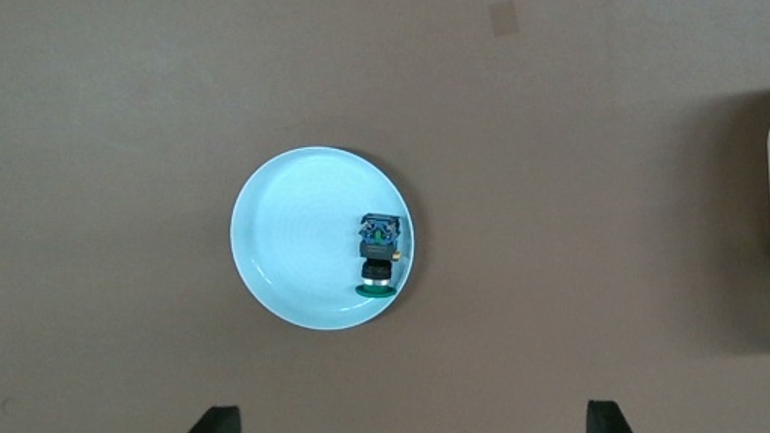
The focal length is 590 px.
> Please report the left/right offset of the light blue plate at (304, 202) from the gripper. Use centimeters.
From here, 14.1 cm left.
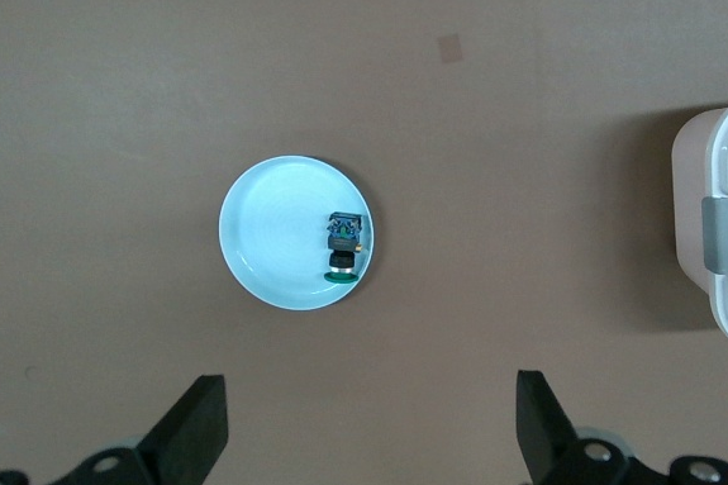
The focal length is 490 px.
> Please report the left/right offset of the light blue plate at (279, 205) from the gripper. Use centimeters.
From here, 14.1 cm left.
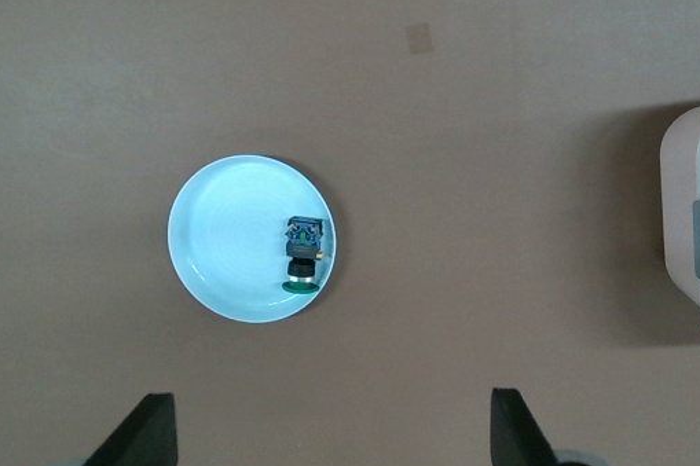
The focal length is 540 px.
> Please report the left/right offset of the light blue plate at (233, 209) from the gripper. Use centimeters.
From here, 14.1 cm left.
